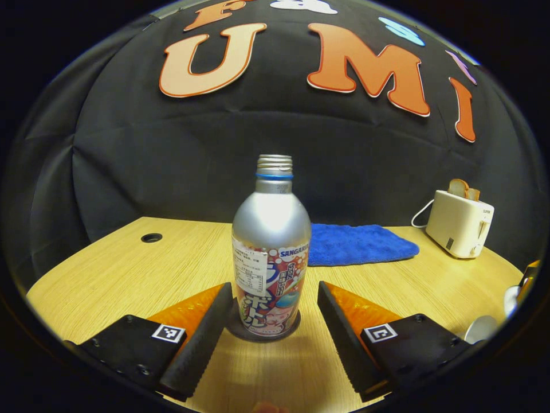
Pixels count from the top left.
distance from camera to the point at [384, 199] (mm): 444
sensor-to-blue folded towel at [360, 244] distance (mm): 338
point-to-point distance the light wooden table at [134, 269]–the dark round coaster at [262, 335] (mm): 244
